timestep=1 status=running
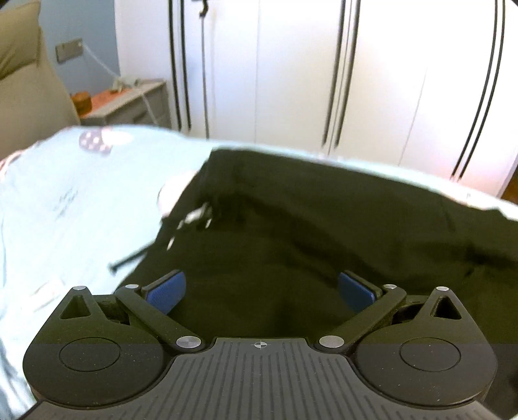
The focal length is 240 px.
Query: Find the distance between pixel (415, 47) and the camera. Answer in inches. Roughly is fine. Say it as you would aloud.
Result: Twenty-six inches.
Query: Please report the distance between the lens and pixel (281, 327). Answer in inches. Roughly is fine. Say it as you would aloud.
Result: Eight inches.
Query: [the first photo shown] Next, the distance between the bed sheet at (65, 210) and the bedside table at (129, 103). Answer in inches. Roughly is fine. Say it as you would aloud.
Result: Twenty-seven inches.
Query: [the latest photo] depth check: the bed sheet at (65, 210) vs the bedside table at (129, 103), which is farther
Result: The bedside table.
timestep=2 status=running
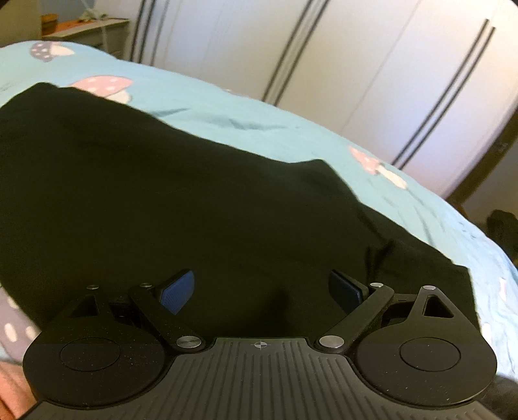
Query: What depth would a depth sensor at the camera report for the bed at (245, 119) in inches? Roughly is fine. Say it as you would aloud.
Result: Thirteen inches.
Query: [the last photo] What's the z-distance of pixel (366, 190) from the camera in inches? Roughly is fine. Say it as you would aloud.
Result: Fourteen inches.
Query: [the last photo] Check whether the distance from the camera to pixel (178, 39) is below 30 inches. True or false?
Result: False.
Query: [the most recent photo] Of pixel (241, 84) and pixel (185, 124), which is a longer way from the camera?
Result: Pixel (241, 84).
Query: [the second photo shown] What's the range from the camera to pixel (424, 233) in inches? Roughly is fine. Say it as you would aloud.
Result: Thirteen inches.
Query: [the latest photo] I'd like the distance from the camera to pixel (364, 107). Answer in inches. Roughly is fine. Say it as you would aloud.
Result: Forty-one inches.
